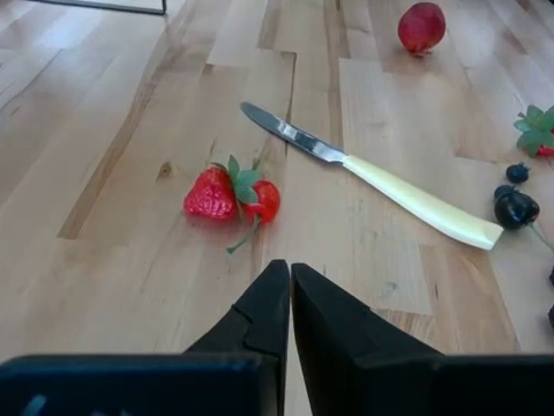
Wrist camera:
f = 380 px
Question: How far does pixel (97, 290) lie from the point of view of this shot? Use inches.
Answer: ~7.6 in

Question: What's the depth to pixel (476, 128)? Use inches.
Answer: ~13.0 in

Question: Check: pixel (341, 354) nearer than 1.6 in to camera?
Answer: no

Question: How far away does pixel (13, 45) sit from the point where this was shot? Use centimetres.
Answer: ~35.3 cm

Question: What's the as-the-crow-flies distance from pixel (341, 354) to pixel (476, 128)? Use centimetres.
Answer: ~32.6 cm

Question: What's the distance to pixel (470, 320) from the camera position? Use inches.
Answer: ~8.1 in

